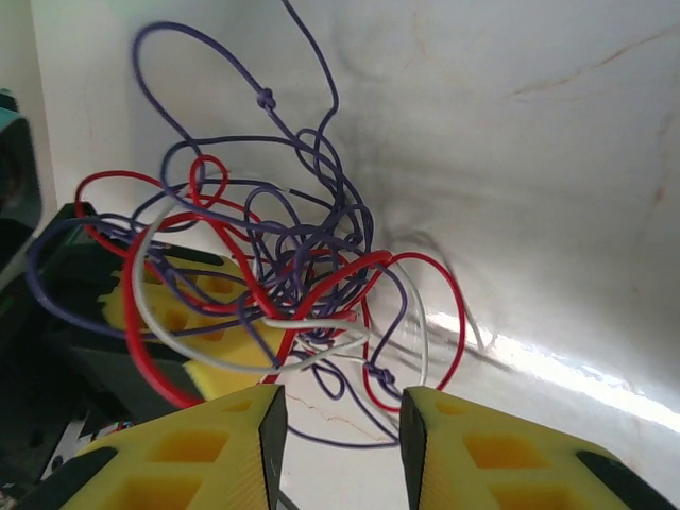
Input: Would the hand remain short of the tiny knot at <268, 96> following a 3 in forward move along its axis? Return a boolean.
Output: True
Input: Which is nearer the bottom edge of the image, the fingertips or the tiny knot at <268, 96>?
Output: The fingertips
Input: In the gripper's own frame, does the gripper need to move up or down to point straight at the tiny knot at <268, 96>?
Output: Up
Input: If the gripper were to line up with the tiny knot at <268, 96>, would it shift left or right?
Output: left
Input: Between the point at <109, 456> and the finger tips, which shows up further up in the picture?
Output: The finger tips
